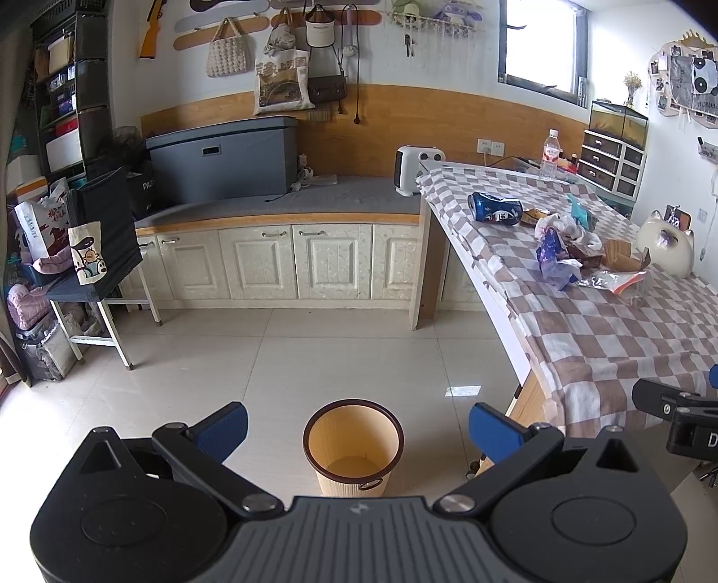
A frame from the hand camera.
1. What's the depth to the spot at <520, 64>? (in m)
In camera coordinates, the spot at <520, 64> has a depth of 1.34 metres.
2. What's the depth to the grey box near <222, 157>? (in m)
In camera coordinates, the grey box near <222, 157> has a depth of 1.33 metres.
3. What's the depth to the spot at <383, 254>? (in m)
In camera coordinates, the spot at <383, 254> has a depth of 1.45 metres.
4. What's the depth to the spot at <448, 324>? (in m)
In camera coordinates, the spot at <448, 324> has a depth of 1.55 metres.
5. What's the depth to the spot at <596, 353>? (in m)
In camera coordinates, the spot at <596, 353> has a depth of 0.30 metres.
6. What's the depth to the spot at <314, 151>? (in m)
In camera coordinates, the spot at <314, 151> has a depth of 1.66 metres.
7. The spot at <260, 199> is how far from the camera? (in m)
The depth of the spot at <260, 199> is 1.42 metres.
